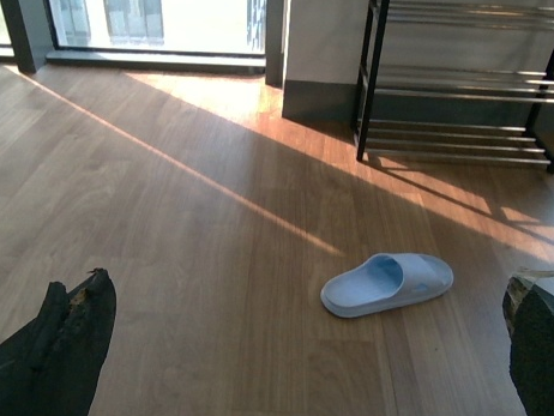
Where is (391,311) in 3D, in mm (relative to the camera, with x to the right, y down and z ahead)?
(176, 159, 752)

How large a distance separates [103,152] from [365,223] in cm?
61.8

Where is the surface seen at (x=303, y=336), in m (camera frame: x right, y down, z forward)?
(0.039, 0.187, 0.710)

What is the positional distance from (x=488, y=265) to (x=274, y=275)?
373 mm

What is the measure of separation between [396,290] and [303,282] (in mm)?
147

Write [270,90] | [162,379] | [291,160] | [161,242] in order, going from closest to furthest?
[162,379] → [161,242] → [291,160] → [270,90]

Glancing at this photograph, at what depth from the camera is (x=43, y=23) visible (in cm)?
151.1

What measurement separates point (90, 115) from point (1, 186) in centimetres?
36.3

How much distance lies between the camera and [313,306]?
75.4 cm

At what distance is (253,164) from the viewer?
3.535ft

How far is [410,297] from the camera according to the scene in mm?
751

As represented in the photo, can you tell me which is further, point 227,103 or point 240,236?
point 227,103

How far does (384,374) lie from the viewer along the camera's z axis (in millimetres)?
671

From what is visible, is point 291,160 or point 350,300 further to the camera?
point 291,160

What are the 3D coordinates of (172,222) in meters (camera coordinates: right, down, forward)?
(-0.197, 0.027, 0.895)

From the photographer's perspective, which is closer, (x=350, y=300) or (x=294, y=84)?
(x=350, y=300)

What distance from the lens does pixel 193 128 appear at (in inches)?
47.90

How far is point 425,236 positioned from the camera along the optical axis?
2.934 ft

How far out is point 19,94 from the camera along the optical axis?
1.371m

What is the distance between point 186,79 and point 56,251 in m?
0.849

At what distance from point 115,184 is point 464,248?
69.6 cm

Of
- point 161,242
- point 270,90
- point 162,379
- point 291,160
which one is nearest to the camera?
point 162,379

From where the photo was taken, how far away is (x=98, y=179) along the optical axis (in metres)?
1.004
